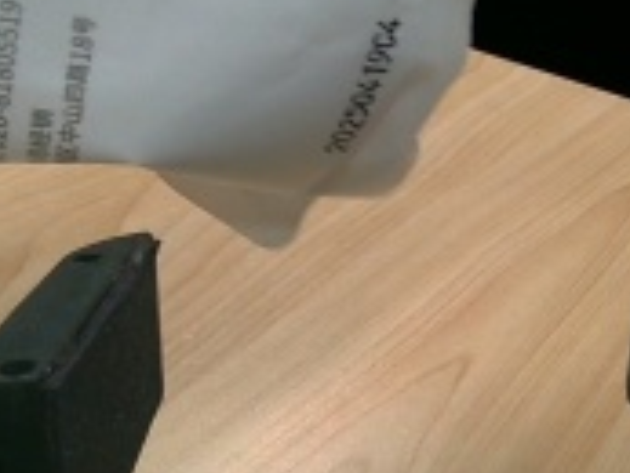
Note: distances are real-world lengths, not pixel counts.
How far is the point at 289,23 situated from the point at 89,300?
0.122ft

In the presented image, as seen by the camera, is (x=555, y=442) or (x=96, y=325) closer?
(x=96, y=325)

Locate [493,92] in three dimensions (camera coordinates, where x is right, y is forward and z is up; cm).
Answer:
(8.6, 38.3, 6.9)

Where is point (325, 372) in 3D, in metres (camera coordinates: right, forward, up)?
(0.003, 0.211, -0.037)

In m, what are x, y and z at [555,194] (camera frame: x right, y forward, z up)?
(0.092, 0.303, 0.016)

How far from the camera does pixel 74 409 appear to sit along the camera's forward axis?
7.1cm

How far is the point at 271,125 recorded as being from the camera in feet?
0.310

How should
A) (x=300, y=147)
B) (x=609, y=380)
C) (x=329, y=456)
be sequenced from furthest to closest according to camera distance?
1. (x=609, y=380)
2. (x=329, y=456)
3. (x=300, y=147)

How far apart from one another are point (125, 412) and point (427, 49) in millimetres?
54

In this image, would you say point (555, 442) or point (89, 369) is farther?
point (555, 442)

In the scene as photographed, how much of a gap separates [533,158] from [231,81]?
258 millimetres

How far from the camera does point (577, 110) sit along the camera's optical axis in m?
0.371

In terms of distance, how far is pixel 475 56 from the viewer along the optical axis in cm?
42.1

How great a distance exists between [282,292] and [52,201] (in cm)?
9.1

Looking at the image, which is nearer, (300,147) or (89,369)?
(89,369)

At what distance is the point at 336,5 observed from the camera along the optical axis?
0.089m

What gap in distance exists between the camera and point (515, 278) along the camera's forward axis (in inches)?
10.03

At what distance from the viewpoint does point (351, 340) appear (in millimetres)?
223

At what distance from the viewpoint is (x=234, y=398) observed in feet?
0.658

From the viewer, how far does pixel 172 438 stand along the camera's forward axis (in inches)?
7.41

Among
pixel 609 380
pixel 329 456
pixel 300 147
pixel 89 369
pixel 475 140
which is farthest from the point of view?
pixel 475 140

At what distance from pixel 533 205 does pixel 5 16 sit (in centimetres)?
24.0

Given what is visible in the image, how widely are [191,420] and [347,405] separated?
4.0 cm
